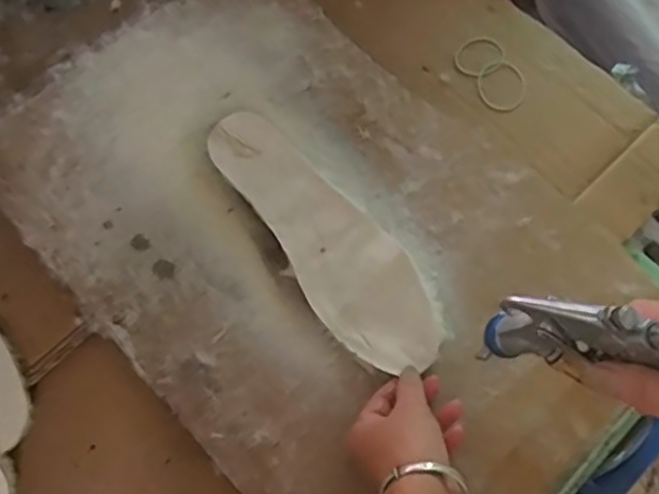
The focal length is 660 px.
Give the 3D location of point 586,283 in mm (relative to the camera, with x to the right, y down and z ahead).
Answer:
(221, 31, 572)

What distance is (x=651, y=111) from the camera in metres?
0.652

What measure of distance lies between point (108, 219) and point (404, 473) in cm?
32.6

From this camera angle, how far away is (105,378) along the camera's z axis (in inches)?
21.06

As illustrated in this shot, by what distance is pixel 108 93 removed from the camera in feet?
2.001

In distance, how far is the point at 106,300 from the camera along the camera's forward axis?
1.804 feet

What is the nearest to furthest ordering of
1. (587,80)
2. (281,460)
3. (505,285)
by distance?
(281,460), (505,285), (587,80)

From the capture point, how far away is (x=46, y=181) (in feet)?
1.904

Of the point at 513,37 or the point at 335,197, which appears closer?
the point at 335,197

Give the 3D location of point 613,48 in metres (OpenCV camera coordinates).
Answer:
(0.316, -0.221, 0.739)

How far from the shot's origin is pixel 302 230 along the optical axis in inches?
22.08

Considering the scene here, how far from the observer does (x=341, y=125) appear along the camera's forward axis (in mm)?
619

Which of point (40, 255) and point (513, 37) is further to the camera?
point (513, 37)

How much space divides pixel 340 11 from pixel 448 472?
0.480m

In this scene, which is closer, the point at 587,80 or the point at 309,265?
the point at 309,265

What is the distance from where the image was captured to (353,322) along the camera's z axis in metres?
0.546

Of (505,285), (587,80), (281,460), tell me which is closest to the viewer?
(281,460)

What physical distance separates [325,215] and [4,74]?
1.207 feet

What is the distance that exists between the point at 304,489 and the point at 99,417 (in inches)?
6.82

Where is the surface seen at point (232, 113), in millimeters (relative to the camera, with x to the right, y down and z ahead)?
(-89, -123, 611)

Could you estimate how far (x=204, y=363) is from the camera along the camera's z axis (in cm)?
53.8

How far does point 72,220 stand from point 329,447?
0.289 metres

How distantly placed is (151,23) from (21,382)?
1.147 ft
